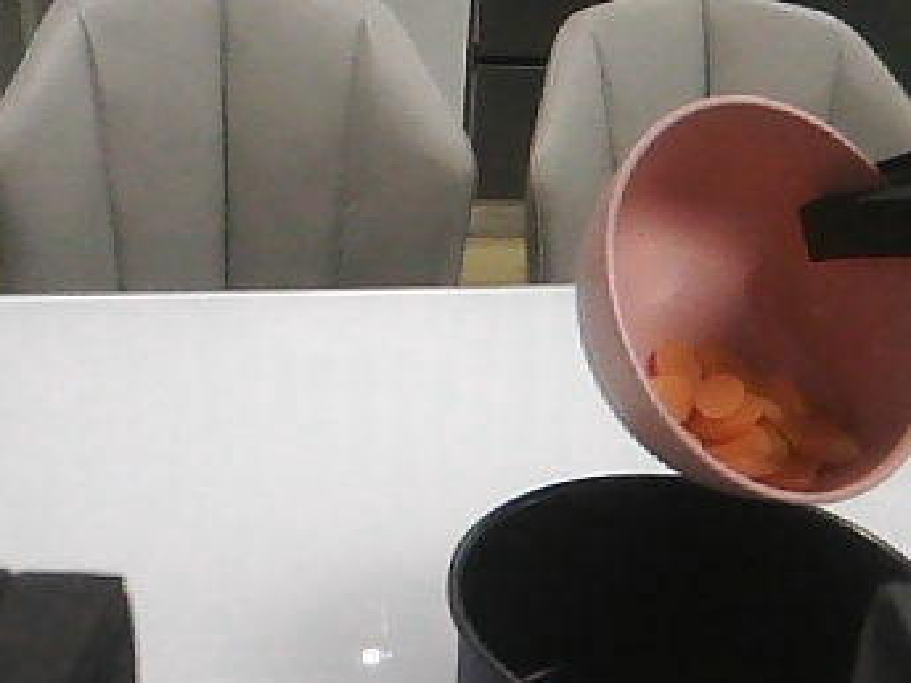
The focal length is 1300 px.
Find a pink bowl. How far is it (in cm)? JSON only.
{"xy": [695, 258], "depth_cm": 45.9}
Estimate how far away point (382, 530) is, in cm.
63.8
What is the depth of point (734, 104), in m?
0.424
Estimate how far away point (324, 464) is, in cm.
69.9
